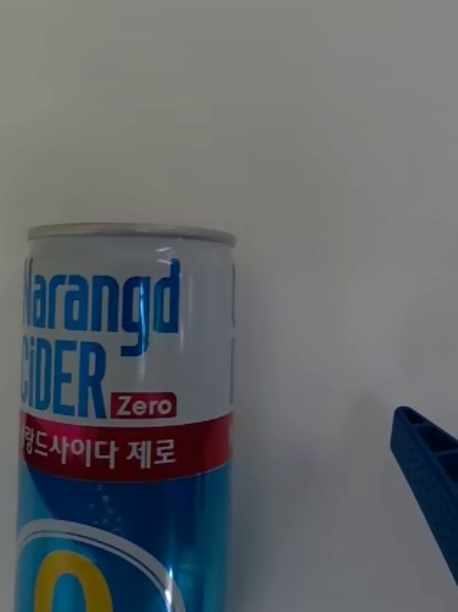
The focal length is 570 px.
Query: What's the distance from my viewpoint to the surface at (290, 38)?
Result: 16.3 cm.
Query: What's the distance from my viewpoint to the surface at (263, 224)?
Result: 16.4 cm.
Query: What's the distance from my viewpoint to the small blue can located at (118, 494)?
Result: 11.8 cm.
